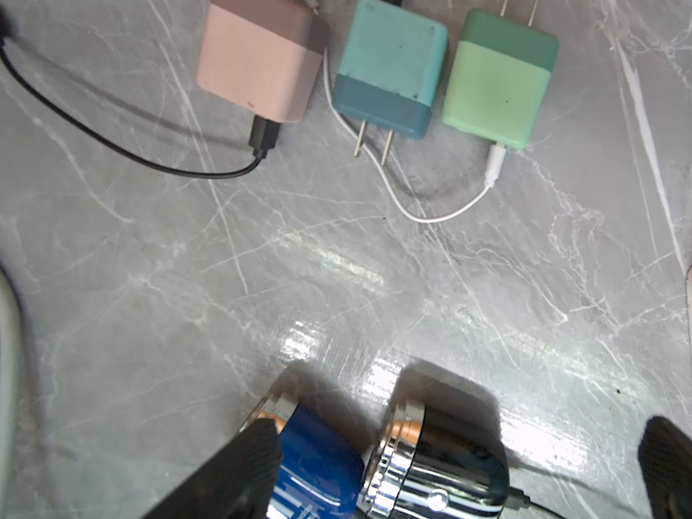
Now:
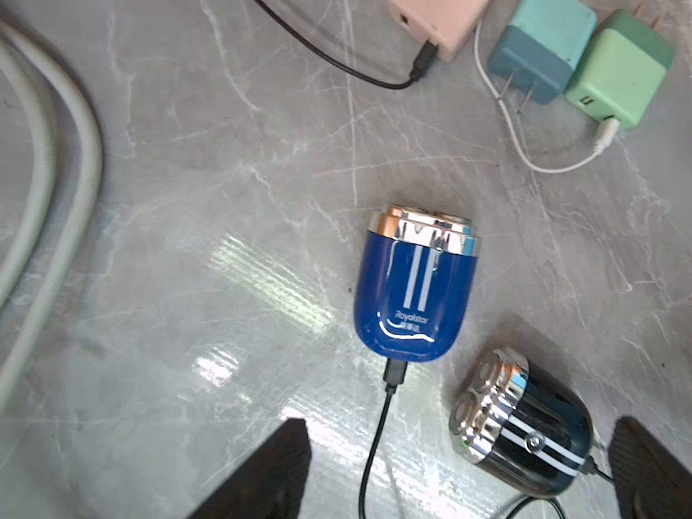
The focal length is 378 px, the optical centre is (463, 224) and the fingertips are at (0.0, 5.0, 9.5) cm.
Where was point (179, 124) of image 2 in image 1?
[67, 252]
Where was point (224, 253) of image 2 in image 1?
[142, 359]
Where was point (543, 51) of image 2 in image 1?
[384, 95]
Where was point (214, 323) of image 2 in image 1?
[154, 419]
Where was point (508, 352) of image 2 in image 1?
[406, 408]
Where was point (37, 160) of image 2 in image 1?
out of view
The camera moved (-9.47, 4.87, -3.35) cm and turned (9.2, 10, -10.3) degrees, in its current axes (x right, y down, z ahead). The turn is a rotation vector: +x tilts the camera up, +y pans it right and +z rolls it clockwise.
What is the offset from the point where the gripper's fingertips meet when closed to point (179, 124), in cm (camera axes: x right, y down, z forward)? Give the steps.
Same point in image 1: (67, 252)
Lens distortion: small
With the camera's turn undone = (67, 252) rotated by (-9.2, -10, 10.3) degrees = (-115, 231)
Shift in x = -115 - 179 = -294 px
Pixels from centre = -115 - 463 = -578 px
Depth = (focal length · move right - pixels from centre · move ahead) / shift = (378 · (-9.47) - (-578) · (-3.35)) / (-294) = (-3579.66 - 1936.3) / (-294) = -5515.96 / (-294) = 18.8 cm
Right of the camera ≈ -14.1 cm
Down from the camera ≈ -4.6 cm
Offset = (right, down, depth) - fingertips = (-14.1, -4.6, 18.8) - (0.0, 5.0, 9.5) = (-14.1, -9.6, 9.3) cm
If I closed now, would that point be between the fingertips? no
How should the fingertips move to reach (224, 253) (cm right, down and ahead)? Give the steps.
Same point in image 1: (142, 359)
Lens distortion: small
With the camera's turn undone = (142, 359) rotated by (-9.2, -10, 10.3) degrees = (-57, 383)
Shift in x = -57 - 224 = -281 px
Pixels from centre = -57 - 463 = -520 px
Depth = (focal length · move right - pixels from centre · move ahead) / shift = (378 · (-9.47) - (-520) · (-3.35)) / (-281) = (-3579.66 - 1742) / (-281) = -5321.66 / (-281) = 18.9 cm
Right of the camera = (x - centre x) · depth / focal length = (224 - 463) · 18.9 / 378 = -11.9 cm
Down from the camera = (y - centre y) · depth / focal length = (253 - 224) · 18.9 / 378 = 1.4 cm
Offset = (right, down, depth) - fingertips = (-11.9, 1.4, 18.9) - (0.0, 5.0, 9.5) = (-11.9, -3.6, 9.4) cm
If I closed now, would that point be between the fingertips? no
